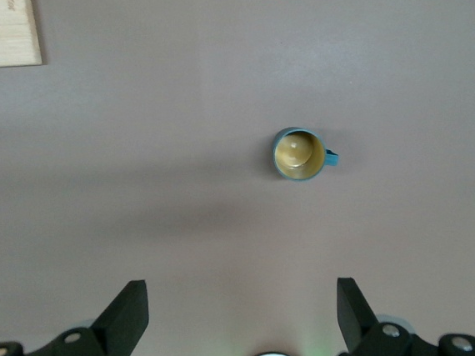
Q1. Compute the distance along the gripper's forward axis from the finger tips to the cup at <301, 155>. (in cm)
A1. Approx. 42.7 cm.

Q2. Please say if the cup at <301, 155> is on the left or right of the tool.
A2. Right.

